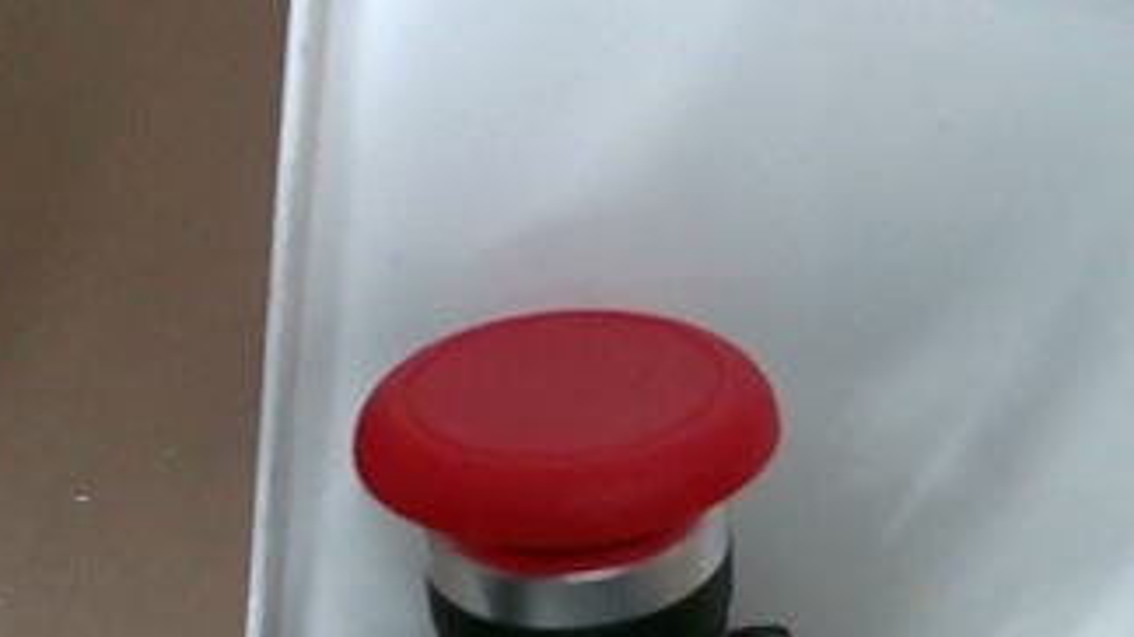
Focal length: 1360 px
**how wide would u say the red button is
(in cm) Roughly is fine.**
4 cm

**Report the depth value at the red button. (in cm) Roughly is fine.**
12 cm

